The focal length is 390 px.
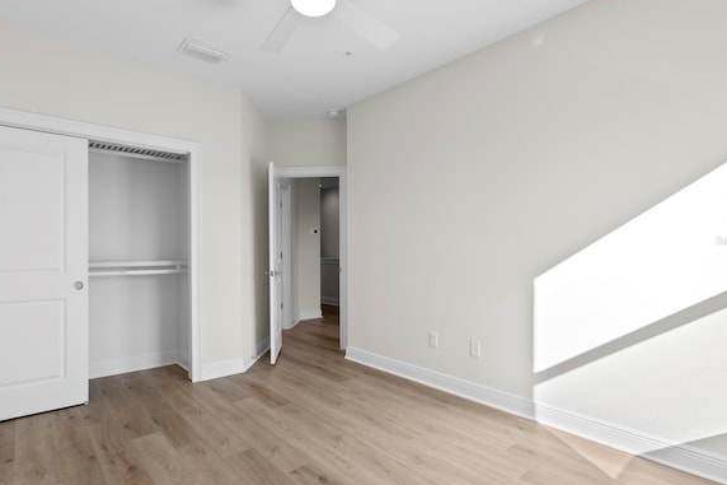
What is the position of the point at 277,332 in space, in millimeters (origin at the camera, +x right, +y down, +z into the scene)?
(-953, 997, 4304)

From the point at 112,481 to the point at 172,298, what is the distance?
7.40 ft

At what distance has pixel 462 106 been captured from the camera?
323cm

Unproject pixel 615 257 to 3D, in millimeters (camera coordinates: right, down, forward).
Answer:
(1535, 92, 2418)

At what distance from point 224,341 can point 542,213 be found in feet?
9.79

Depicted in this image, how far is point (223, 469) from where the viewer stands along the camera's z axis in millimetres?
2145

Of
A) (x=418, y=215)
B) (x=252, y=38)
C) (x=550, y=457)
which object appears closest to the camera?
(x=550, y=457)

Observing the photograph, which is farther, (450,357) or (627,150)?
(450,357)

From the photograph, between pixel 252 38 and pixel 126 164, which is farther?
pixel 126 164

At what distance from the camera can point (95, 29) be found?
8.98ft

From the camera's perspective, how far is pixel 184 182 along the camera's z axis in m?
3.83

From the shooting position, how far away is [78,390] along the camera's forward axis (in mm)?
2949

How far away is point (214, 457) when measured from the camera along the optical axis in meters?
2.26

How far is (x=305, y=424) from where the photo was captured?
106 inches

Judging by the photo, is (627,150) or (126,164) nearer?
(627,150)

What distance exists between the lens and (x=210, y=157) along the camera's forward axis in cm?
363

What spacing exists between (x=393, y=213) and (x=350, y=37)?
1.60 meters

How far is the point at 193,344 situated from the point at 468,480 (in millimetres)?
2564

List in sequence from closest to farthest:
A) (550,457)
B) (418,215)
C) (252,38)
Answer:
1. (550,457)
2. (252,38)
3. (418,215)

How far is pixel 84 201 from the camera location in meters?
2.99

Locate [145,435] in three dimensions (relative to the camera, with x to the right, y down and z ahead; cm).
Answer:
(-141, 125, 250)

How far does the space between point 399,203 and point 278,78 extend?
1597 millimetres

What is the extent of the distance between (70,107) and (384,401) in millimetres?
3291
